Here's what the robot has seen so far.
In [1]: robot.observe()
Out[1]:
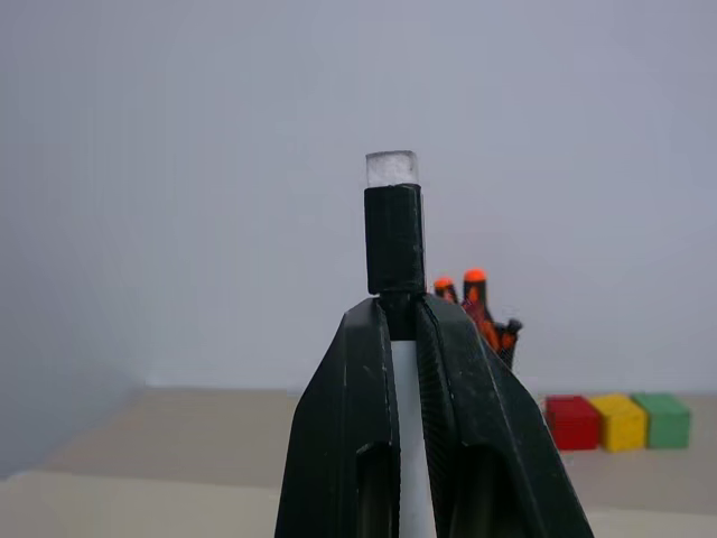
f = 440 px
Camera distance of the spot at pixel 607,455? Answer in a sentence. From the viewpoint of this photo, the spot at pixel 607,455 is 451 millimetres away.
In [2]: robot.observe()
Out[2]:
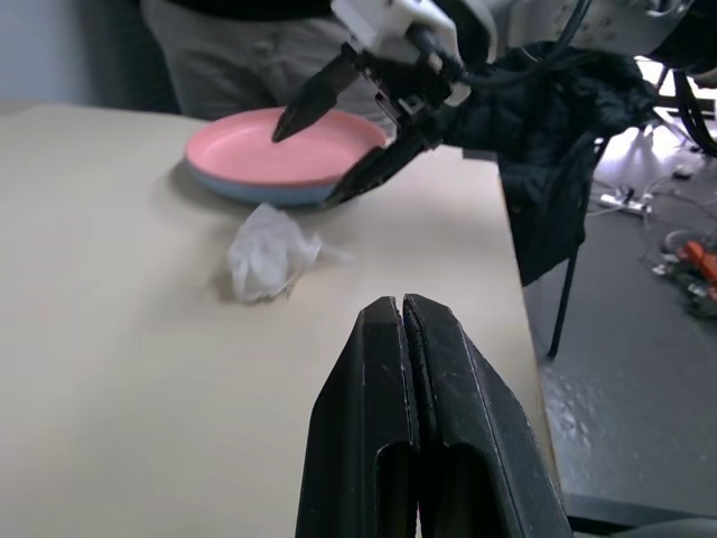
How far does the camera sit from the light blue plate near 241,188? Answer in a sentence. Along the camera's viewing axis, the light blue plate near 241,188 is 369 millimetres out.
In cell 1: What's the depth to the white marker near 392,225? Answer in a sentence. From the lens, the white marker near 392,225 is about 103 millimetres away.
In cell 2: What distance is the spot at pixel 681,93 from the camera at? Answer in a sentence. The photo places the spot at pixel 681,93 at a depth of 323 millimetres.
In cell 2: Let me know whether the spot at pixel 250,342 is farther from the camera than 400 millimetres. no
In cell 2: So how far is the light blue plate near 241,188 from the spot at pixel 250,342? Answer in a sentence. The straight-line distance between the light blue plate near 241,188 and the spot at pixel 250,342 is 161 millimetres.
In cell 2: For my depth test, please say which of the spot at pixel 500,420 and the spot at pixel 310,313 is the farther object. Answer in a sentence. Of the two, the spot at pixel 500,420 and the spot at pixel 310,313, the farther is the spot at pixel 310,313.
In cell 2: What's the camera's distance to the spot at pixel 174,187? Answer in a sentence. The estimated depth of the spot at pixel 174,187 from the camera is 404 millimetres.
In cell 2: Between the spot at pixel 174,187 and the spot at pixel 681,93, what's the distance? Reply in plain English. Straight-line distance, the spot at pixel 174,187 to the spot at pixel 681,93: 418 millimetres.
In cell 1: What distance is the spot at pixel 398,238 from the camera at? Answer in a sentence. Along the camera's viewing axis, the spot at pixel 398,238 is 102 millimetres out.
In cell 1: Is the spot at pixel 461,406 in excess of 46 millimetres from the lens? yes
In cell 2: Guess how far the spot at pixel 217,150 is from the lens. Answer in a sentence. The estimated depth of the spot at pixel 217,150 from the camera is 458 millimetres.
